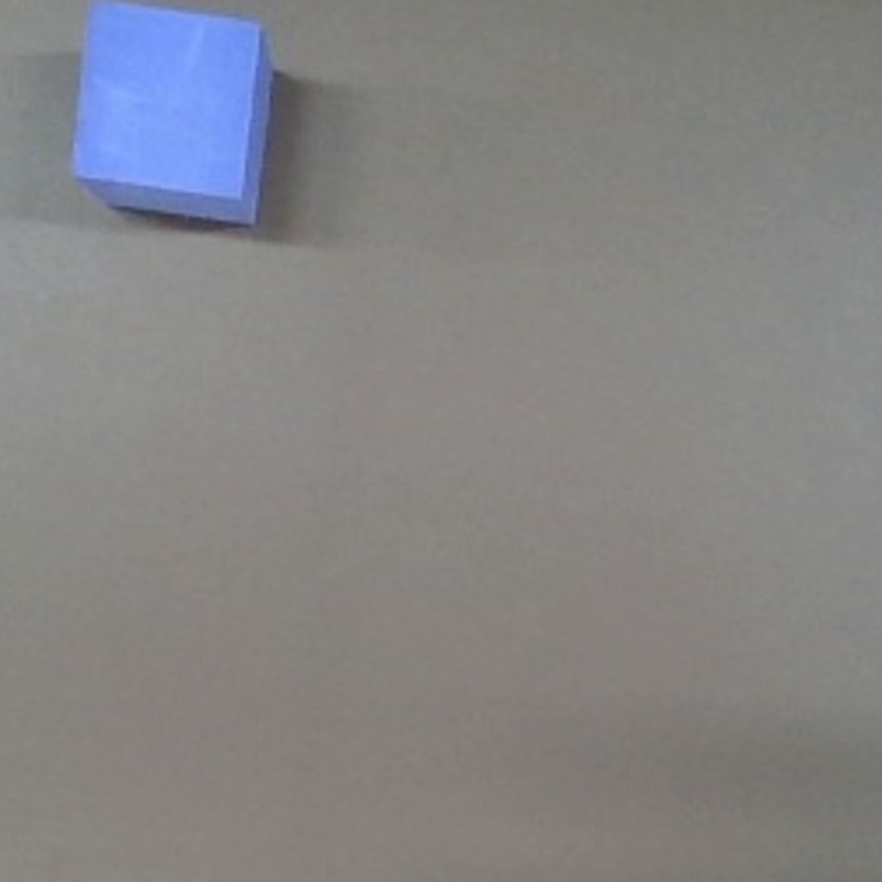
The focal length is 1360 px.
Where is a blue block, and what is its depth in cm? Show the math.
Position in the image: (173, 110)
Opposite edges: (161, 211), (184, 13)
Apparent span = sqrt((184 - 161)^2 + (211 - 13)^2) = 199 px
Actual span ≈ 6.7 cm
Depth = focal length * actual span / apparent span = 1360 * 6.7 / 199 = 45.8 cm
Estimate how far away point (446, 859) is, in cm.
56.4
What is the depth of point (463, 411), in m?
0.540
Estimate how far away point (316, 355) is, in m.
0.536
